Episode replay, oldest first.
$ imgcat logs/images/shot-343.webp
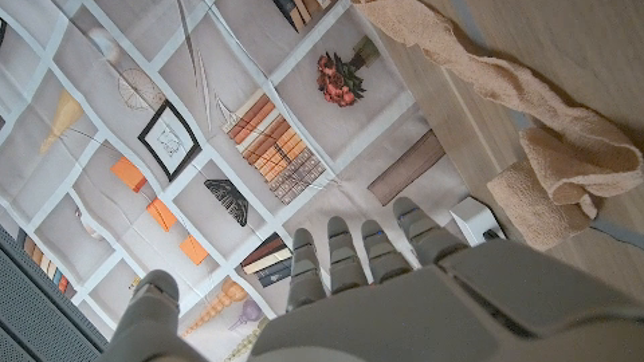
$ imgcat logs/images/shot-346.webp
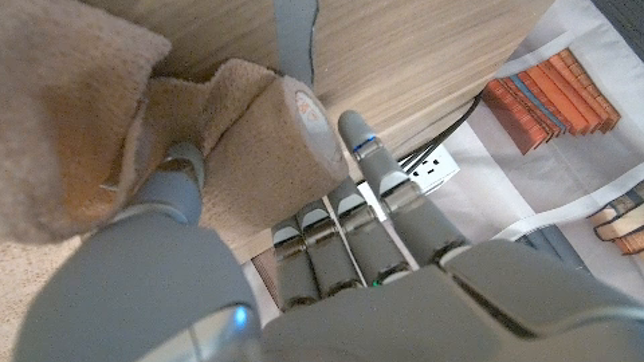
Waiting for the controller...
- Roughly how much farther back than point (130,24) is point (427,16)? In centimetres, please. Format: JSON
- {"result_cm": 8.9}
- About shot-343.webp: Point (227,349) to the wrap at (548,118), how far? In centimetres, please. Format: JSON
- {"result_cm": 68.3}
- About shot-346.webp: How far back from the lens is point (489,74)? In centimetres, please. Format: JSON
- {"result_cm": 30.5}
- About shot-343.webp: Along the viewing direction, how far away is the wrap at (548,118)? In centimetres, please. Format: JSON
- {"result_cm": 24.6}
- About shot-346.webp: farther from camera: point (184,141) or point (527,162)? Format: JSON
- {"result": "point (527,162)"}
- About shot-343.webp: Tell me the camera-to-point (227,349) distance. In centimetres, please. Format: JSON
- {"result_cm": 64.2}
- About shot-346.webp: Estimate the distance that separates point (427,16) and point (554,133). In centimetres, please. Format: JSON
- {"result_cm": 35.9}
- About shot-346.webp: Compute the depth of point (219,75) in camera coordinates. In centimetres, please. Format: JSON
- {"result_cm": 11.0}
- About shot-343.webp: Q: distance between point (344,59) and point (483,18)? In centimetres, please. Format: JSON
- {"result_cm": 30.8}
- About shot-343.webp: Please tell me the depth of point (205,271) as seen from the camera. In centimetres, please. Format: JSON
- {"result_cm": 61.7}
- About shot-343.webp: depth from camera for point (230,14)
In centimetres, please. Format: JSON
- {"result_cm": 53.9}
